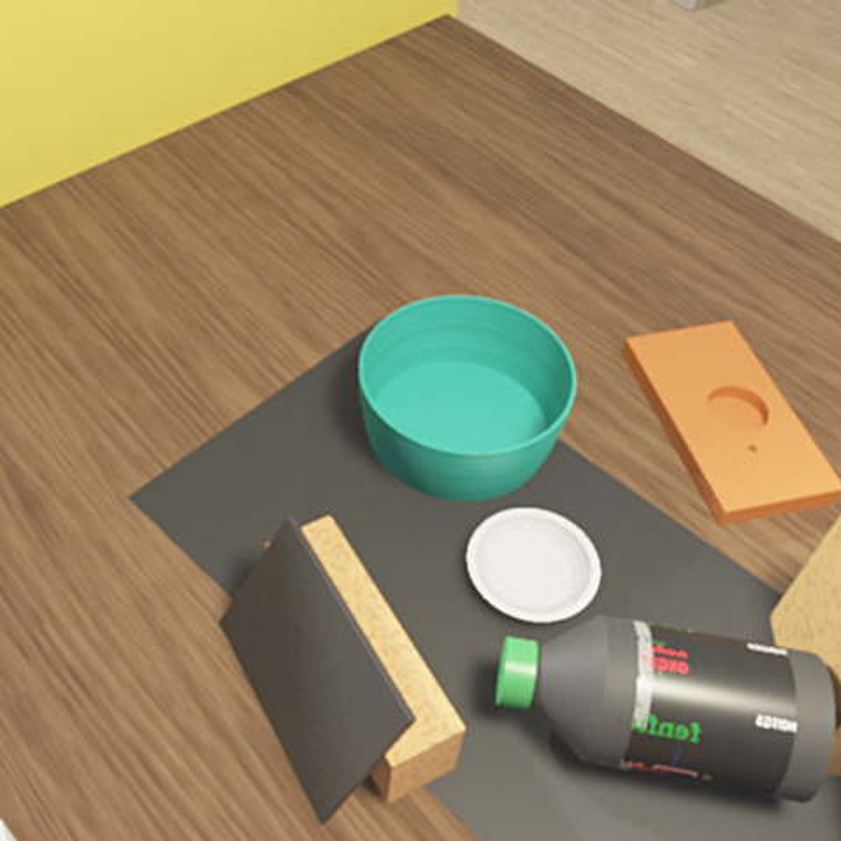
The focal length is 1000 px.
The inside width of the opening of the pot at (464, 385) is 11.5 centimeters.
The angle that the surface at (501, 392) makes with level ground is 0 deg.
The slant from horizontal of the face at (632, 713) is 41 deg.
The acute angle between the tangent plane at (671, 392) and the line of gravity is 89 deg.
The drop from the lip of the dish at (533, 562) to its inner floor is 0.9 centimeters.
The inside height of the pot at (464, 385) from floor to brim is 4.8 centimeters.
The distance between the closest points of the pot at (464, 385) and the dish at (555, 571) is 1.4 centimeters.
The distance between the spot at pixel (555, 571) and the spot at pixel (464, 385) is 13.5 centimeters.
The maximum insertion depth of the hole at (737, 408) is 1.0 centimeters.
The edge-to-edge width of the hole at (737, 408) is 3.5 centimeters.
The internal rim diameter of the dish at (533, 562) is 5.9 centimeters.
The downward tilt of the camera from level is 50 deg.
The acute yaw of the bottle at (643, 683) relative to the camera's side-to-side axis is 8 deg.
